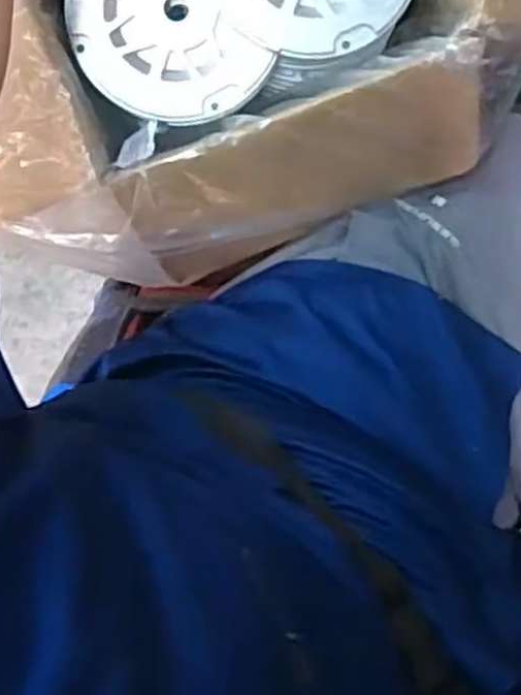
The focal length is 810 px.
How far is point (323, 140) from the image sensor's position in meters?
0.500

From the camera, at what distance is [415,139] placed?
20.83 inches

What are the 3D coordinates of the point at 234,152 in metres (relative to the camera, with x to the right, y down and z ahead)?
(-0.016, -0.119, 0.484)

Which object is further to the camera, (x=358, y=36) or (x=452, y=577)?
(x=358, y=36)

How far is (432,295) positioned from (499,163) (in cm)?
12.3

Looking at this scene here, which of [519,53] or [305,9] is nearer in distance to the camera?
[305,9]

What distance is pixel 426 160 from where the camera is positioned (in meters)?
0.551

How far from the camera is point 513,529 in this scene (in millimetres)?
578

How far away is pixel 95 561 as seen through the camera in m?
0.224

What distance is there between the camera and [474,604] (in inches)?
16.30

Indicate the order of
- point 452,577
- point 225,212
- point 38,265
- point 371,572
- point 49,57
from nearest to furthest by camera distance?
point 371,572, point 452,577, point 49,57, point 225,212, point 38,265

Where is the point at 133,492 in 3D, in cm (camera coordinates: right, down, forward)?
(-4.1, 4.5, 26.9)

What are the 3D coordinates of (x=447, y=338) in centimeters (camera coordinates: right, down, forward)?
(12.5, -0.8, 55.7)

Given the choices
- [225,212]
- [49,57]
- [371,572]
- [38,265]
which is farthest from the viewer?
[38,265]

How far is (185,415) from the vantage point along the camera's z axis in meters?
0.429

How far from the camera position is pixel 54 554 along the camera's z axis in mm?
211

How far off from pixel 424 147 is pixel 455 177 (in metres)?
0.045

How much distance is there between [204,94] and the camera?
0.499 meters

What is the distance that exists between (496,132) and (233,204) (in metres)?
0.207

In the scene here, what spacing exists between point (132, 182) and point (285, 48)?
0.129m

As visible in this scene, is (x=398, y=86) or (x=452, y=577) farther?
(x=398, y=86)

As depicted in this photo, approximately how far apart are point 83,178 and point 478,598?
312 millimetres

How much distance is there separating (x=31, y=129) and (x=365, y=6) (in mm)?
223
